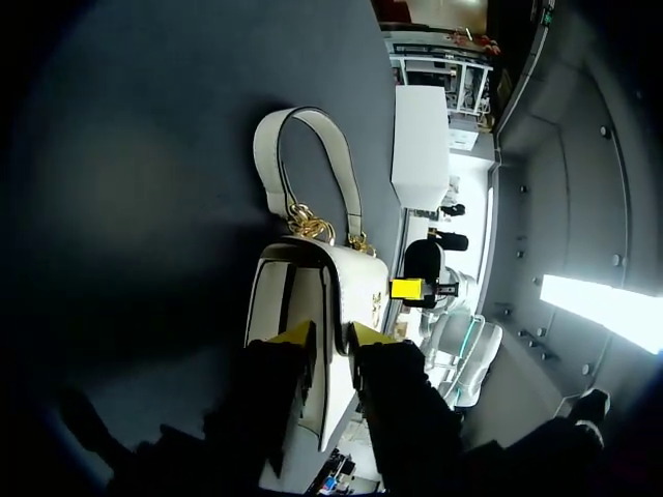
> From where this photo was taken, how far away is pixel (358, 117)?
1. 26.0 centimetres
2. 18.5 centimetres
1. 26.0 centimetres
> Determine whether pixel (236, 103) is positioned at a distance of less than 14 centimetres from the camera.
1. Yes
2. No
1. Yes
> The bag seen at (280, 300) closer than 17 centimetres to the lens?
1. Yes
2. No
1. Yes
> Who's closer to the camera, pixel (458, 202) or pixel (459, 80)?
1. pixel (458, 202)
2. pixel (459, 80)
2. pixel (459, 80)
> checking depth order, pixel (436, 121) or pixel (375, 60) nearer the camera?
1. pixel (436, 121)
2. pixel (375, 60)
2. pixel (375, 60)
